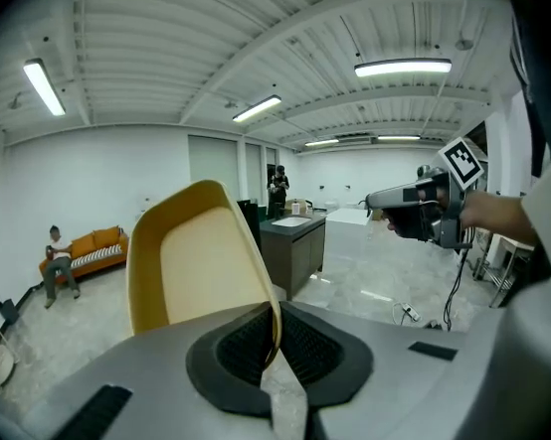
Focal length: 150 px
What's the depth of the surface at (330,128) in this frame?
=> About 4164 millimetres
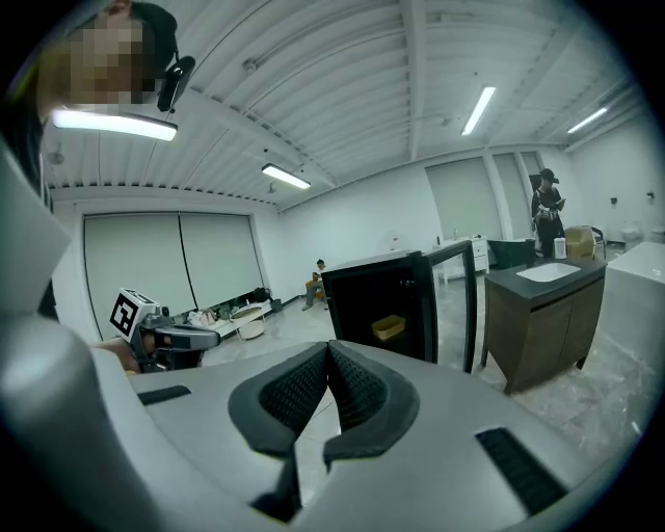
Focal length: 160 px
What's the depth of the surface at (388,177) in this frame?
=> About 3372 millimetres
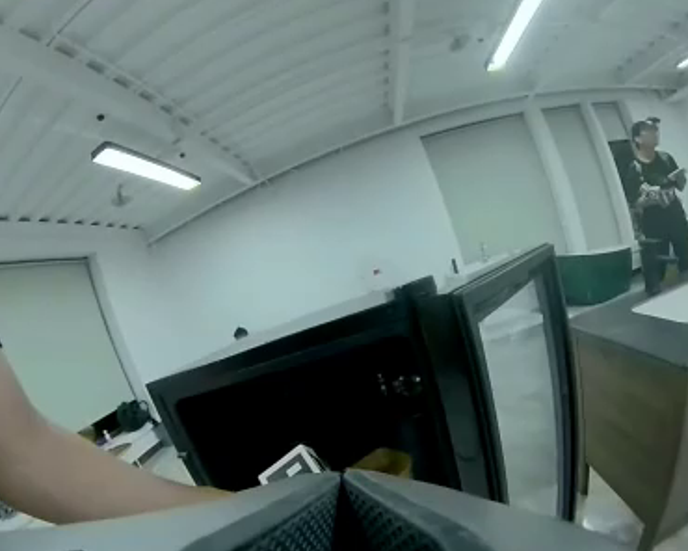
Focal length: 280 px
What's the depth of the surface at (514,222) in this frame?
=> About 3405 millimetres
